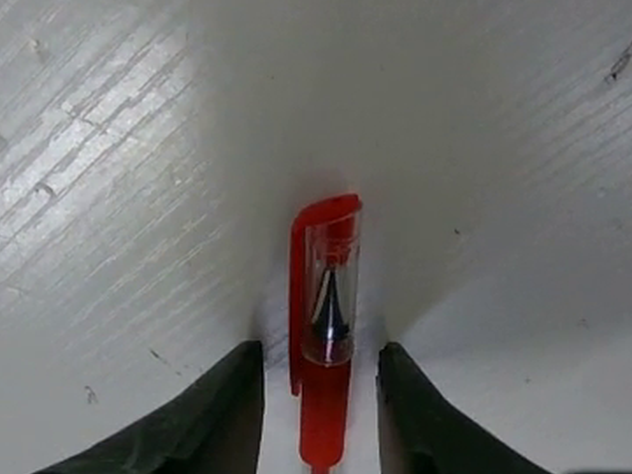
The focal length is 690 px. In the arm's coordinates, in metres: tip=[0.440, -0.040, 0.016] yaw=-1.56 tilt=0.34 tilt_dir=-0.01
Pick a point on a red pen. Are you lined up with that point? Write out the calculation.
Red pen: pixel (327, 327)
Going straight down, the gripper lands at: (318, 357)
Error right in the picture ≈ 0.003 m
Error up in the picture ≈ 0.012 m
Picture right, in the arm's axes = (cos(yaw), sin(yaw)) = (cos(-1.56), sin(-1.56)) = (0.011, -1.000)
Picture up, in the arm's axes = (-sin(yaw), cos(yaw)) = (1.000, 0.011)
Move = error right * picture right + error up * picture up = 0.003 * (0.011, -1.000) + 0.012 * (1.000, 0.011) = (0.012, -0.003) m
Target = tip + move = (0.440, -0.040) + (0.012, -0.003) = (0.452, -0.043) m
Length of the move = sqrt(0.012^2 + (-0.003)^2) = 0.012 m
Lined up (within 0.02 m)? 0.012 < 0.02, so yes
